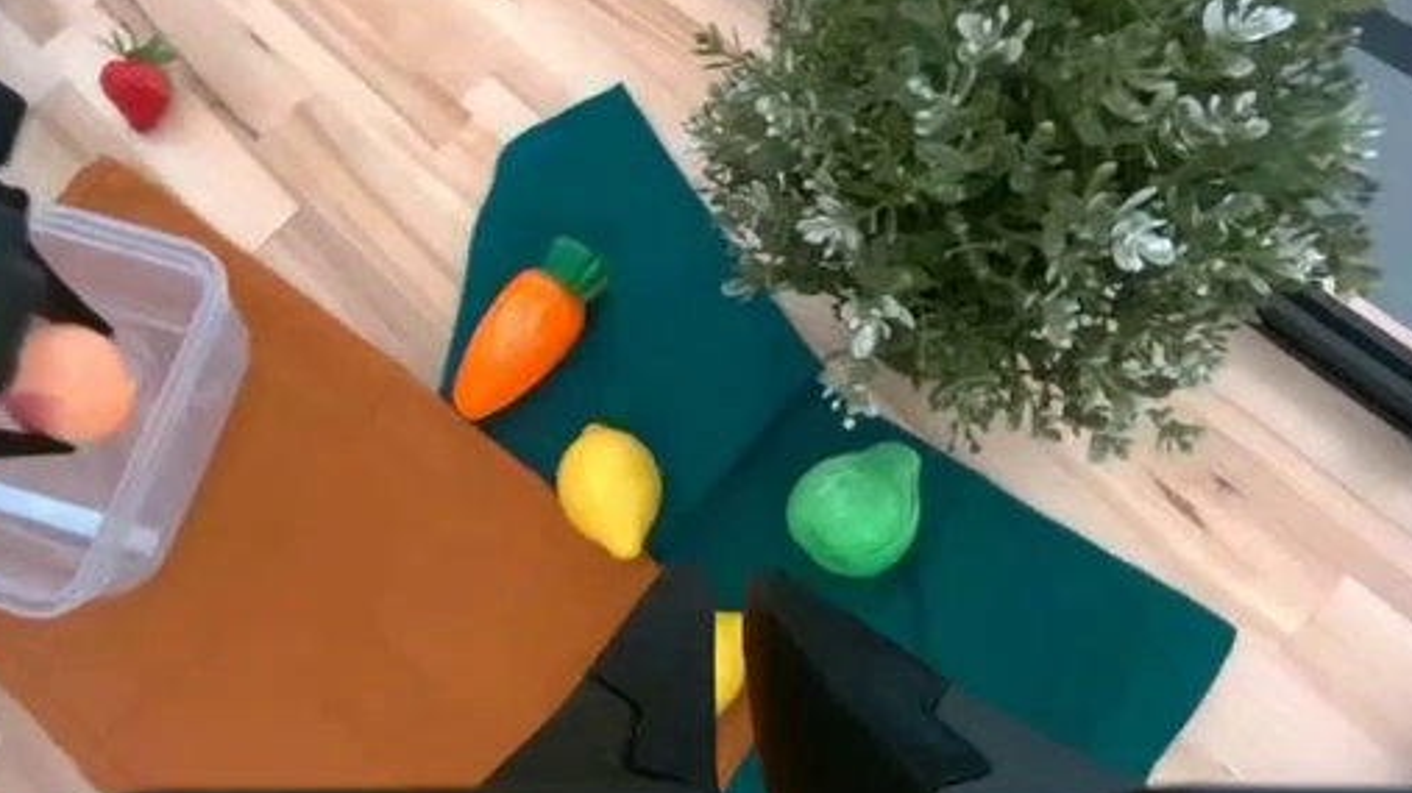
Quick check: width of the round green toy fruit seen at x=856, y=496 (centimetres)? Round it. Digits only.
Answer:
5
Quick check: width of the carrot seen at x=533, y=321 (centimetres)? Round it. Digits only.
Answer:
4
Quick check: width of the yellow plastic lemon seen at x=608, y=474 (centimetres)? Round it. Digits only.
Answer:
5
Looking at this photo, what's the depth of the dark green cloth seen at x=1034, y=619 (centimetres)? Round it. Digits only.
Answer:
36
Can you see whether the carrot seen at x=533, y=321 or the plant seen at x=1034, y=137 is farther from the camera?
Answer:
carrot
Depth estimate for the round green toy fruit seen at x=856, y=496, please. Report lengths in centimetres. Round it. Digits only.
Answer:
35
